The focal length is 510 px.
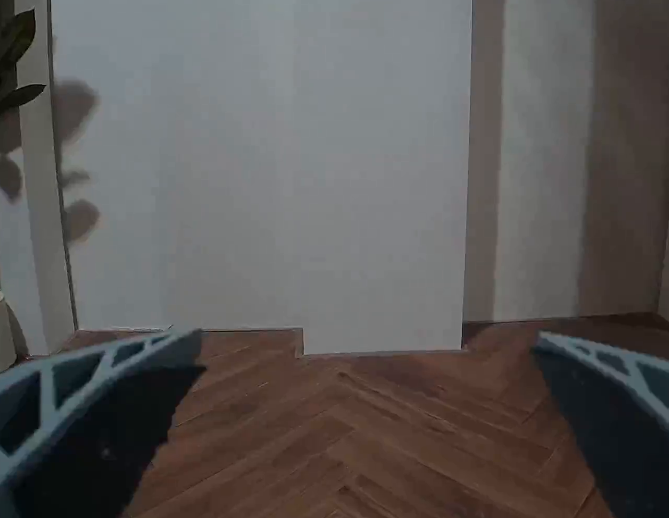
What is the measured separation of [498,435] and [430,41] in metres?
1.025

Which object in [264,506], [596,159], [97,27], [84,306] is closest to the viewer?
[264,506]

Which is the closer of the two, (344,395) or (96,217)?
(344,395)

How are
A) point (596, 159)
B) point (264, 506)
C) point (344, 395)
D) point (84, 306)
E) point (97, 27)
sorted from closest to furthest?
point (264, 506), point (344, 395), point (97, 27), point (596, 159), point (84, 306)

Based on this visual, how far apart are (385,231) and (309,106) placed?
0.419m

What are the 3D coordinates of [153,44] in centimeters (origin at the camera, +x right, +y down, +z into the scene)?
(-57.1, -65.4, 150.5)

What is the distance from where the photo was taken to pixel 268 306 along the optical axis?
1.741m

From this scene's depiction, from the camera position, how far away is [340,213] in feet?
4.791

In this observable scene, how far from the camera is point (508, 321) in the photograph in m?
1.759

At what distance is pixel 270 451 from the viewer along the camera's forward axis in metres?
1.149

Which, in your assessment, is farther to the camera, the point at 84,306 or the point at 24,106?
the point at 84,306

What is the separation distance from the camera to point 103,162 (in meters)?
1.611

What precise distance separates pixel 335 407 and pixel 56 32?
140.5 centimetres

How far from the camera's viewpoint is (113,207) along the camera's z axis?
5.421ft

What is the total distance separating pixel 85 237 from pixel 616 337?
5.824 ft

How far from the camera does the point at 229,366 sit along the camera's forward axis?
151.1 cm

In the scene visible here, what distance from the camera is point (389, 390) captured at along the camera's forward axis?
1374 mm

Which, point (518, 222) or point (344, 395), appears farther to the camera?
point (518, 222)

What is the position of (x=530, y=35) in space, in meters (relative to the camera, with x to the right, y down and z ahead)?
(0.624, -0.706, 1.500)

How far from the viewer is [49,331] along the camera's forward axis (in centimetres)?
159.6

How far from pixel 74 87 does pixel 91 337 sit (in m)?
0.815

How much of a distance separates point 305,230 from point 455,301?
1.645ft

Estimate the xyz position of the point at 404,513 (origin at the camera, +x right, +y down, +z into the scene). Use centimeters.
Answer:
(12.7, 47.9, 96.1)
